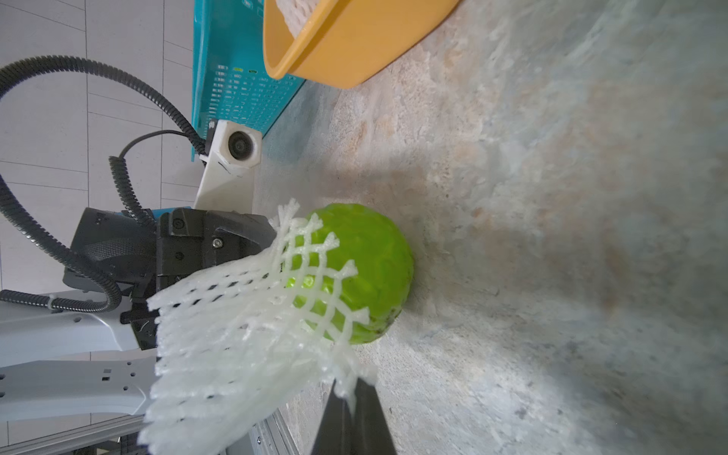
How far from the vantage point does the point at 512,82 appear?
112mm

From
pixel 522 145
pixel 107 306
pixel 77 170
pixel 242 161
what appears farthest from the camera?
pixel 77 170

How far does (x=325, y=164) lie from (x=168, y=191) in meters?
0.597

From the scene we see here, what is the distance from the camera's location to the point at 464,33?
0.132 metres

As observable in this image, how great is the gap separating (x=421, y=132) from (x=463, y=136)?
1.18 inches

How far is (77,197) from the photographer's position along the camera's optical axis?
0.572 metres

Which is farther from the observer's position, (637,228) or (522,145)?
(522,145)

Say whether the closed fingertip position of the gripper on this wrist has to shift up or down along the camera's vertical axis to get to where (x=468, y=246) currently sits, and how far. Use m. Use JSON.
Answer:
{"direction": "up", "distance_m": 0.048}

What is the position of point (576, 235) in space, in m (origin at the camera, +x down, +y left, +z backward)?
(-0.002, -0.082, -0.093)

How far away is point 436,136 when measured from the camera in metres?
0.145

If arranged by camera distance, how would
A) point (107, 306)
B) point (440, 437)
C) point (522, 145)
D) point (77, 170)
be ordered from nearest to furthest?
point (522, 145)
point (440, 437)
point (107, 306)
point (77, 170)

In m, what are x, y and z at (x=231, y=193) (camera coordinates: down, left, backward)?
(-0.043, 0.118, -0.248)

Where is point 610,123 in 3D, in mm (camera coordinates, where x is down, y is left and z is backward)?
(-37, -87, -86)

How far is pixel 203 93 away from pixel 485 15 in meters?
0.260

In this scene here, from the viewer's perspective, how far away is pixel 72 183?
22.17 inches

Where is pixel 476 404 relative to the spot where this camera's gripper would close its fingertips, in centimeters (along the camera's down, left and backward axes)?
(2.2, -5.9, -2.7)

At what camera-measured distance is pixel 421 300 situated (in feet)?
0.500

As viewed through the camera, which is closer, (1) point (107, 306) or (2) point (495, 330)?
(2) point (495, 330)

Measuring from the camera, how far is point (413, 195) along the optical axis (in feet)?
0.522

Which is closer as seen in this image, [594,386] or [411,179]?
[594,386]

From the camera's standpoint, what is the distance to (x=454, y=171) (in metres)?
0.135

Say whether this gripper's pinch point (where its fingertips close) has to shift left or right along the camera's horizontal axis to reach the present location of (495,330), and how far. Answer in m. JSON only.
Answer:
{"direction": "right", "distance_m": 0.065}

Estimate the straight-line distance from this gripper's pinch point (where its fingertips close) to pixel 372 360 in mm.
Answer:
99

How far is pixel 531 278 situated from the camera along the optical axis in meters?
0.104

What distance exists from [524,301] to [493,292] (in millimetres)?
13

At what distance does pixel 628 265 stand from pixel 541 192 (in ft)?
0.115

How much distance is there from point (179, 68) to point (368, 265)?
2.543 ft
